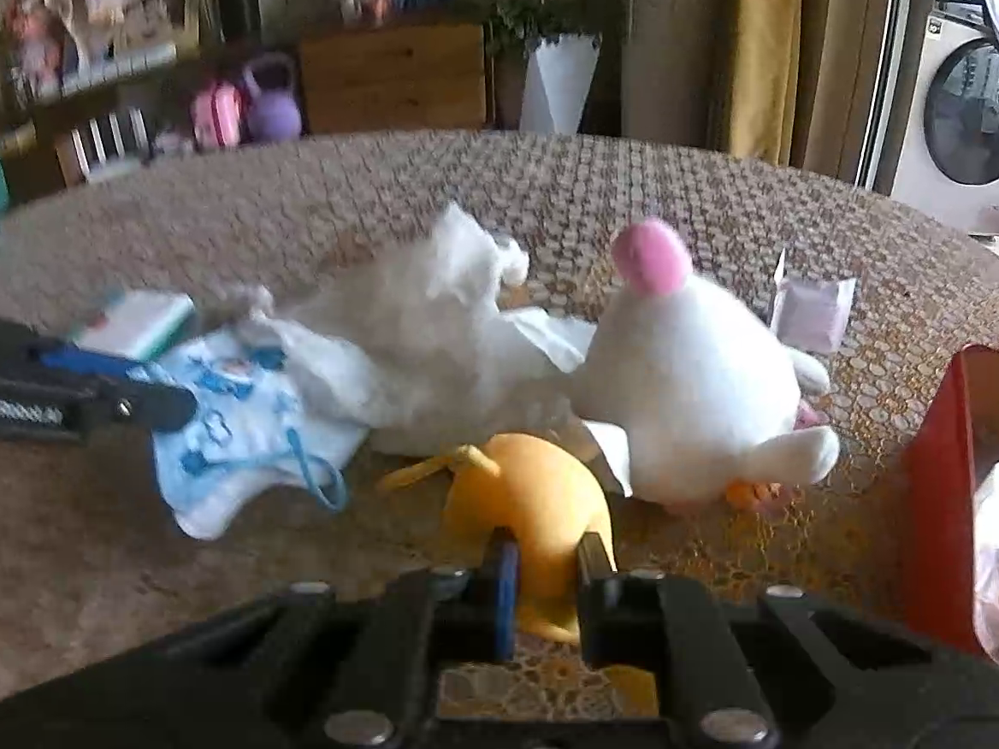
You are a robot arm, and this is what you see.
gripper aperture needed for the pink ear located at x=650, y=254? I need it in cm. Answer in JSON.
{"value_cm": 2.6}

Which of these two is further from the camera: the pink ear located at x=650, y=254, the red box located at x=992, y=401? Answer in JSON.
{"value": "red box"}

